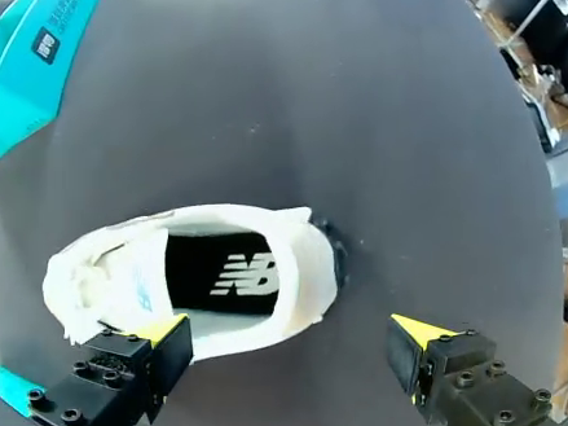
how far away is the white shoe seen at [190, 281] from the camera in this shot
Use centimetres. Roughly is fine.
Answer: around 19 centimetres
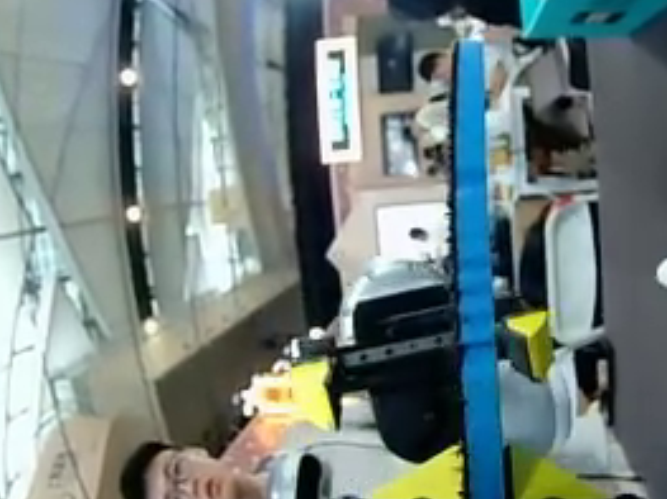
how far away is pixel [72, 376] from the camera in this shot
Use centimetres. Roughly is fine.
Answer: around 497 centimetres
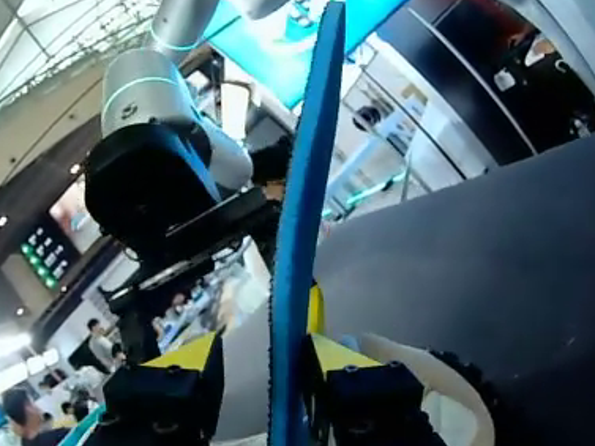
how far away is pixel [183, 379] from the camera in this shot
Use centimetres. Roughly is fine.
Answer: around 8 centimetres
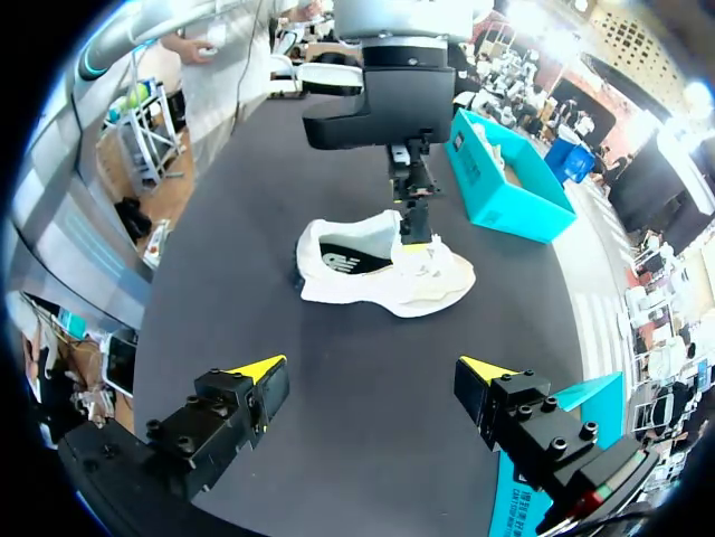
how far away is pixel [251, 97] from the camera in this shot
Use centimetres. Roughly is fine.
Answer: around 69 centimetres
